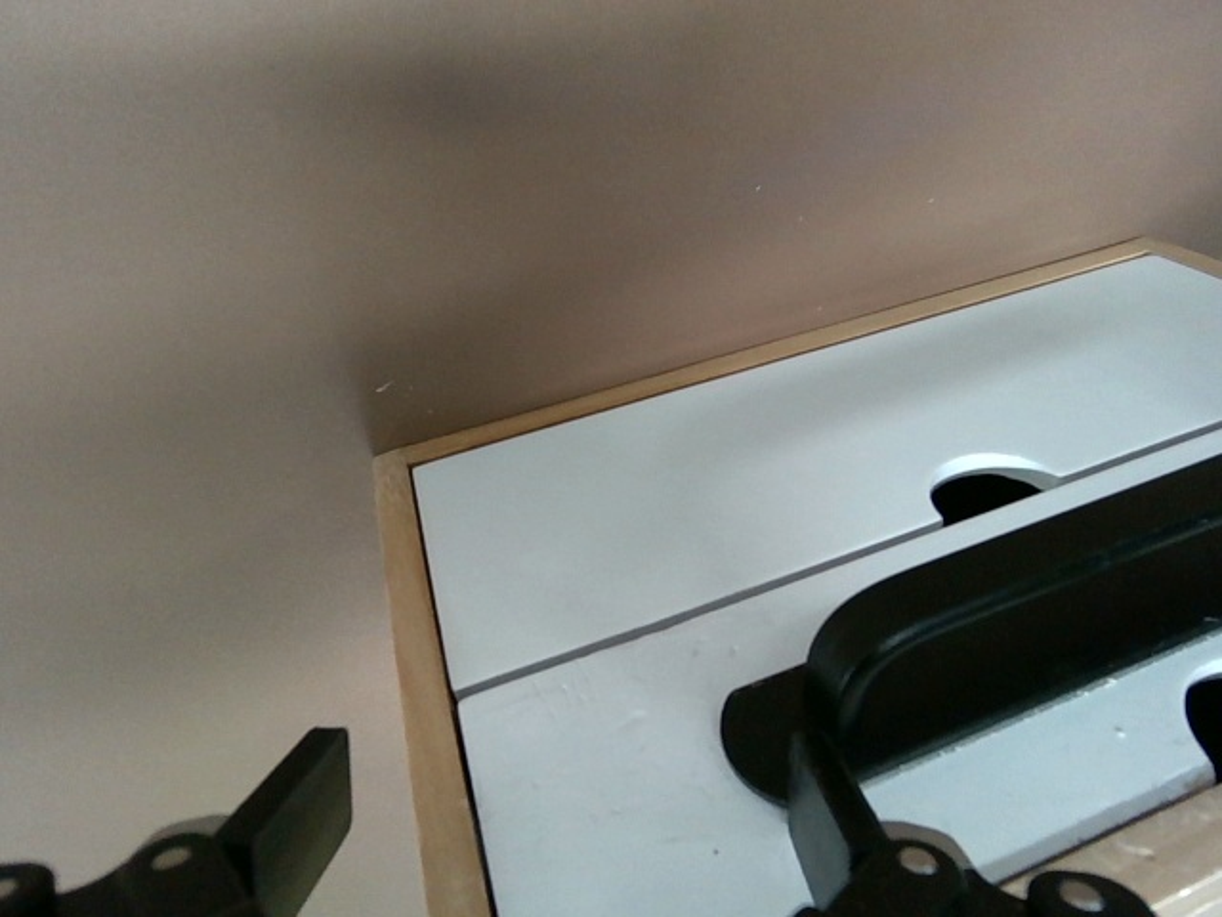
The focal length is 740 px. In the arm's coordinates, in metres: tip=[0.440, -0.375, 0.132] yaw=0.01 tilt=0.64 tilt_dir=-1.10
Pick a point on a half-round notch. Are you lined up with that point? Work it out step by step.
Half-round notch: pixel (984, 497)
Going straight down, the gripper lands at: (462, 416)
Offset right in the image ≈ 0.139 m
Offset up in the image ≈ 0.006 m (as if seen from straight overhead; perspective puts the point's pixel below the landing spot)
Image right, in the arm's axes = (cos(yaw), sin(yaw)) = (cos(0.01), sin(0.01)) = (1.000, 0.010)
Image up, in the arm's axes = (-sin(yaw), cos(yaw)) = (-0.010, 1.000)
Move = offset right × image right + offset up × image up = 0.139 × (1.000, 0.010) + 0.006 × (-0.010, 1.000) = (0.139, 0.007) m
New position = tip + move = (0.440, -0.375) + (0.139, 0.007) = (0.579, -0.368) m
Distance to move = √(0.139² + 0.007²) = 0.139 m
Lined up (within 0.02 m)? 0.139 ≥ 0.02, so no
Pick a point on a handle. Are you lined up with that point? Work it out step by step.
Handle: pixel (1032, 612)
Going straight down, the gripper lands at: (462, 416)
Offset right in the image ≈ 0.096 m
Offset up in the image ≈ 0.030 m (as if seen from straight overhead; perspective puts the point's pixel below the landing spot)
Image right, in the arm's axes = (cos(yaw), sin(yaw)) = (cos(0.01), sin(0.01)) = (1.000, 0.010)
Image up, in the arm's axes = (-sin(yaw), cos(yaw)) = (-0.010, 1.000)
Move = offset right × image right + offset up × image up = 0.096 × (1.000, 0.010) + 0.030 × (-0.010, 1.000) = (0.096, 0.031) m
New position = tip + move = (0.440, -0.375) + (0.096, 0.031) = (0.536, -0.344) m
Distance to move = √(0.096² + 0.031²) = 0.101 m
Lined up (within 0.02 m)? 0.101 ≥ 0.02, so no
